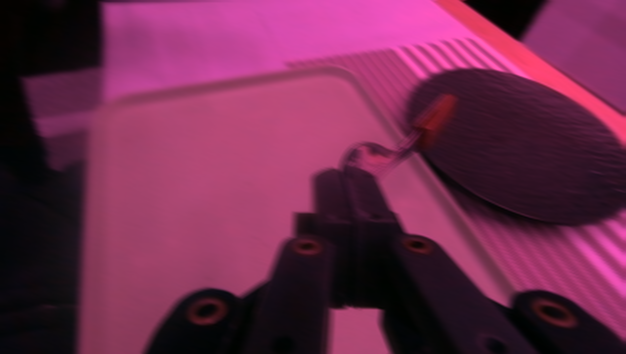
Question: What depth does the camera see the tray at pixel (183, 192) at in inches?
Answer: Around 10.1 inches.

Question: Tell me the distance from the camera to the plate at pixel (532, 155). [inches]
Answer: Around 12.1 inches.

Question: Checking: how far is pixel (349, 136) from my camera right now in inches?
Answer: Around 12.3 inches.

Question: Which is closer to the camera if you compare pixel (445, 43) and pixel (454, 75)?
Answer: Pixel (454, 75).

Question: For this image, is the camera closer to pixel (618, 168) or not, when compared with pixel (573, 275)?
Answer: No.

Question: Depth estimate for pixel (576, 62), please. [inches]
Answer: Around 38.1 inches.

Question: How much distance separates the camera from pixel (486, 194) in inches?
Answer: Around 10.3 inches.

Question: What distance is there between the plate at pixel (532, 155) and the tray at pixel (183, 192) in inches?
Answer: Around 12.6 inches.

